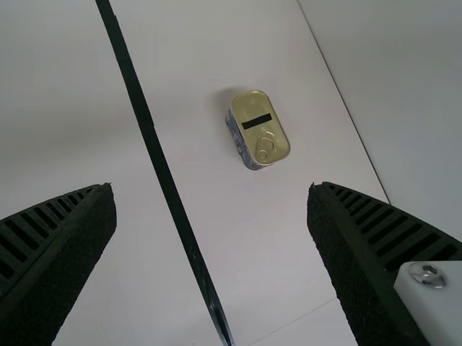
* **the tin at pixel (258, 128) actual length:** 10.2 centimetres
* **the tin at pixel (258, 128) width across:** 6.6 centimetres
